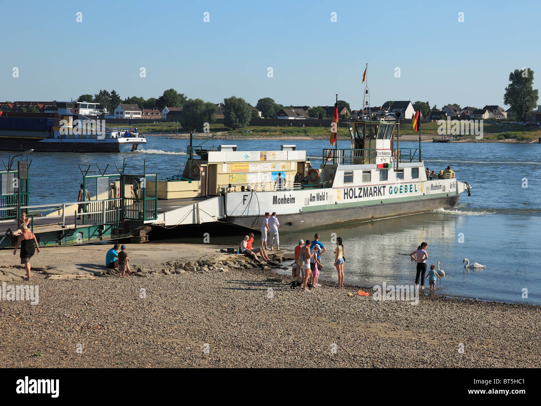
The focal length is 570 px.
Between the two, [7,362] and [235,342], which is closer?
[7,362]

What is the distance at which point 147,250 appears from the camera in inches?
849

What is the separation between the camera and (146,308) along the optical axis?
13.8m

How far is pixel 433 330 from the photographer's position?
44.3 feet

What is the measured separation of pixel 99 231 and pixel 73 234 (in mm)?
1223

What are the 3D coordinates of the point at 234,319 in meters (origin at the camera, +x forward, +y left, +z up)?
(13.45, 0.86, -2.75)

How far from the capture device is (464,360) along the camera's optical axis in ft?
37.1

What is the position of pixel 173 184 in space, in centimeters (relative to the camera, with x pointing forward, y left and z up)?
(2805, 479, 91)

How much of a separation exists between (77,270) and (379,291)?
9222 mm

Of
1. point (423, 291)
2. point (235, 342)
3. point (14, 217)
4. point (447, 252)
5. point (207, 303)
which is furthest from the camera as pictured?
point (447, 252)

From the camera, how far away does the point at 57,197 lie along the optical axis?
43.4 metres

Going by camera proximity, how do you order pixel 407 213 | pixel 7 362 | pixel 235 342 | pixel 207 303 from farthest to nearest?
pixel 407 213 > pixel 207 303 > pixel 235 342 > pixel 7 362

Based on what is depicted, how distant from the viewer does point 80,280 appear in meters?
16.0

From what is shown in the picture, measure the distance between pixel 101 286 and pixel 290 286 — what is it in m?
5.57

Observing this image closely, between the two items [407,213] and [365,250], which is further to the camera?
[407,213]

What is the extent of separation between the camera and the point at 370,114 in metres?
33.4

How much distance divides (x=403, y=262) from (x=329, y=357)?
13.1 m

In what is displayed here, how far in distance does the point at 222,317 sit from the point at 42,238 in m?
10.4

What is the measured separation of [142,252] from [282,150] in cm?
1261

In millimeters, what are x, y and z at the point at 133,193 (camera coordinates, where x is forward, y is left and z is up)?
(24487, 5897, 429)

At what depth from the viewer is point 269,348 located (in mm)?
11398

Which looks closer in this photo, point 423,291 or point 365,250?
point 423,291

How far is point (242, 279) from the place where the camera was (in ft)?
60.2
